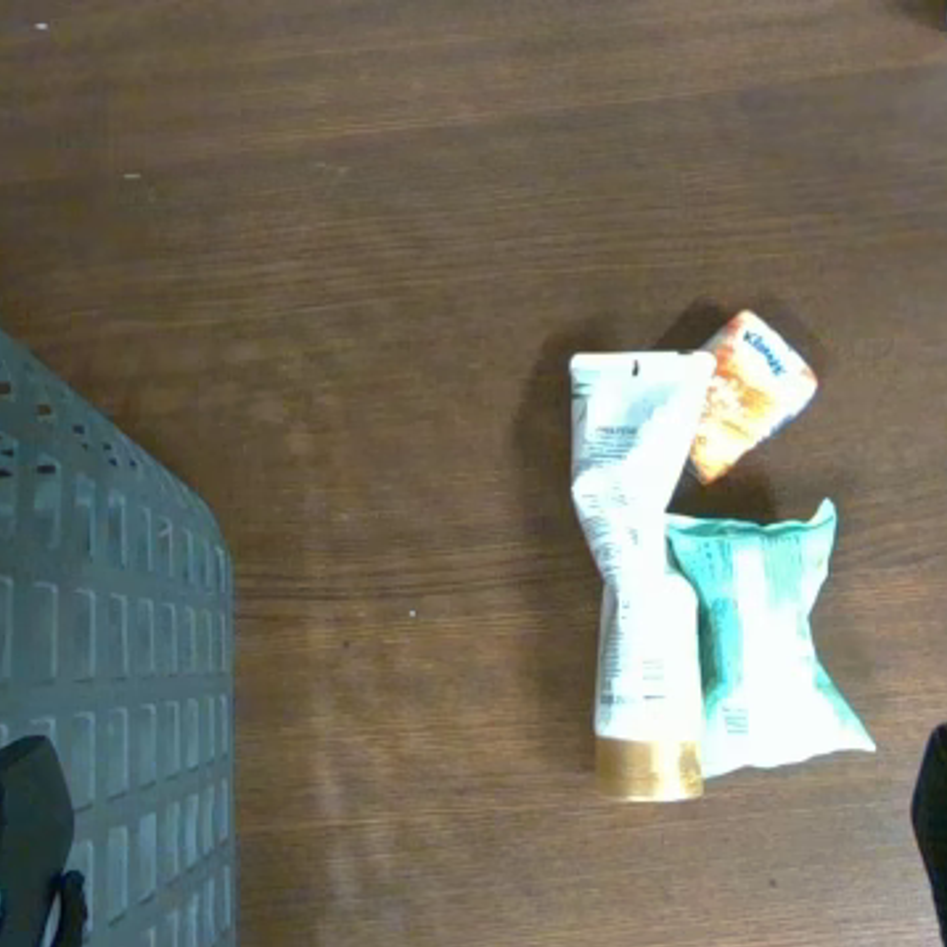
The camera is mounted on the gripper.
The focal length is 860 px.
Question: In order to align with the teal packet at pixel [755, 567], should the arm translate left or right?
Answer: right

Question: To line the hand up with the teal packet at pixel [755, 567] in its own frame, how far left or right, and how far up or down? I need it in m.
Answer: 0.115 m right, 0.132 m down

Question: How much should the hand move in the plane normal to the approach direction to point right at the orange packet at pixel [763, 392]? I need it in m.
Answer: 0.129 m right, 0.075 m down

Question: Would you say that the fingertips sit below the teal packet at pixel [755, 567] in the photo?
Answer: yes

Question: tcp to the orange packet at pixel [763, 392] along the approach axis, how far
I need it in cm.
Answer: about 32.3 cm

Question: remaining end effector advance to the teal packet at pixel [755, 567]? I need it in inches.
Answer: about 10.1 in

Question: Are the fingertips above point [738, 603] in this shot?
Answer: no

